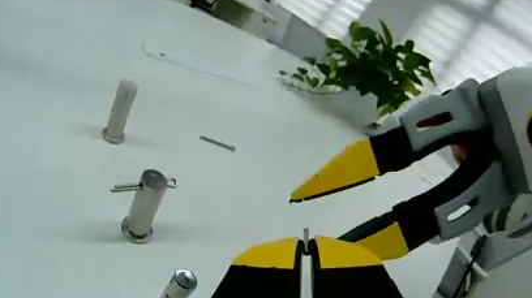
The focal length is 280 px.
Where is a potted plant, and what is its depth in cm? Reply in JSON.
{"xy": [380, 72], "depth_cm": 89.3}
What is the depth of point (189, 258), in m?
0.194
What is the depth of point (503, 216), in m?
0.190
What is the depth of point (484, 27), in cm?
214.0
